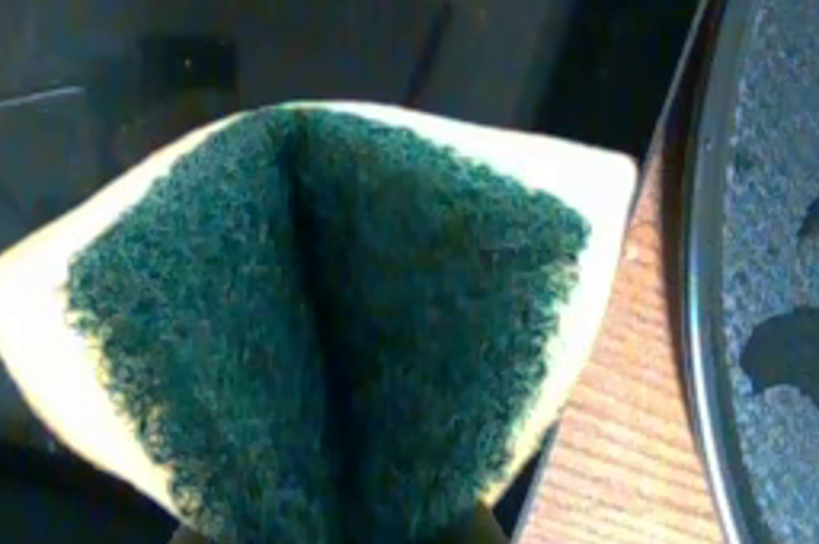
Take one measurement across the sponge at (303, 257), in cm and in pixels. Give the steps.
True size ≈ 3.9 cm
Edges: (187, 138), (513, 473)
Apparent size = √((513 − 187)² + (473 − 138)²) = 467 px
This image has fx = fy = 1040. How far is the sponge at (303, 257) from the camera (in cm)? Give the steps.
Distance from the camera = focal length × true size ÷ apparent size = 1040 × 3.9 ÷ 467 = 8.7 cm
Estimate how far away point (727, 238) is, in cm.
23.2
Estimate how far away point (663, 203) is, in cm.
23.2
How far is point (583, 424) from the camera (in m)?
0.234
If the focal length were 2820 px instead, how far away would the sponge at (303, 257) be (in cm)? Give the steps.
Distance from the camera = focal length × true size ÷ apparent size = 2820 × 3.9 ÷ 467 = 23.6 cm
